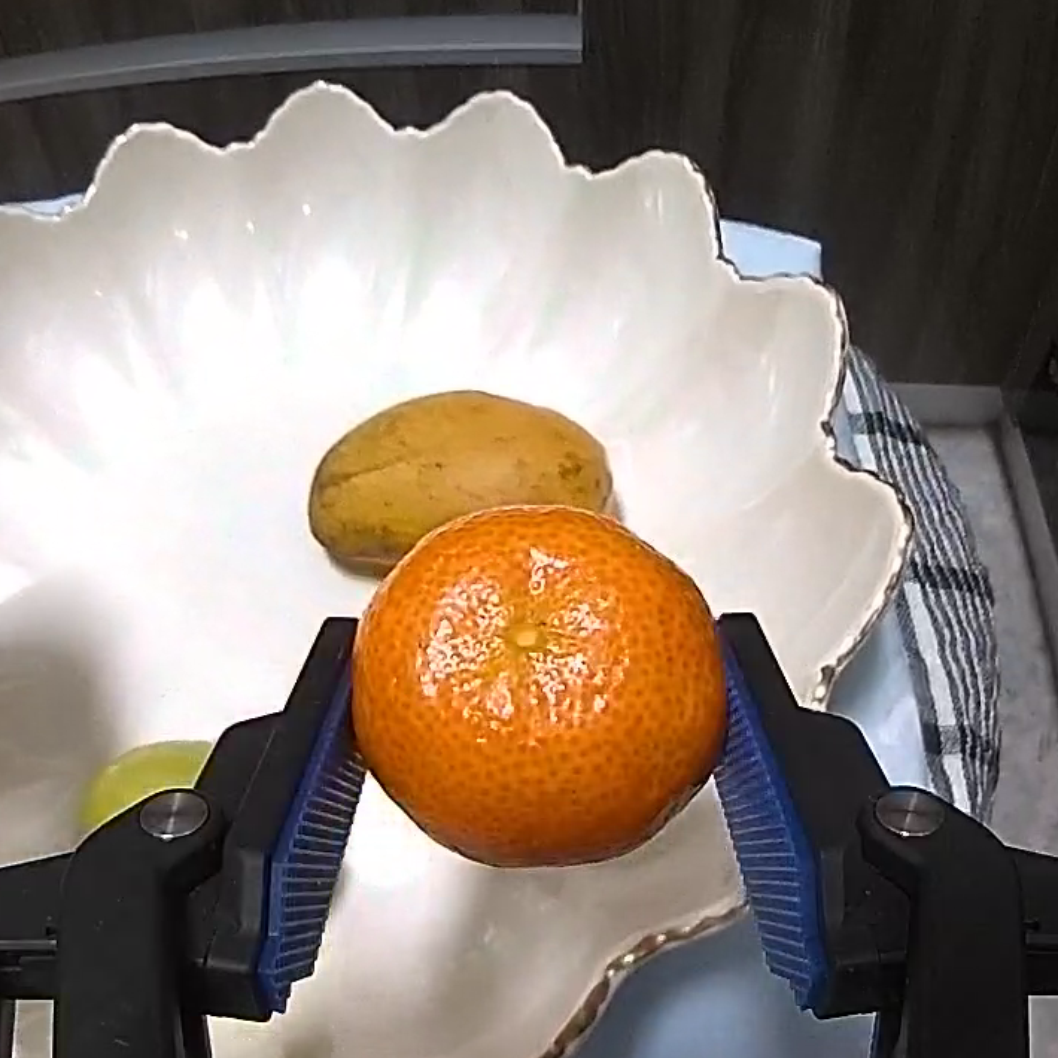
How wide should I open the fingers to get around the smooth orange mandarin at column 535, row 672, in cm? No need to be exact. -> ~4 cm
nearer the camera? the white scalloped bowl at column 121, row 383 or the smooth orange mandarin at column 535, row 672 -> The smooth orange mandarin
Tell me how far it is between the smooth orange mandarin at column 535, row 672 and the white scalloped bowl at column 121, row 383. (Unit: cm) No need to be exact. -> ~23 cm
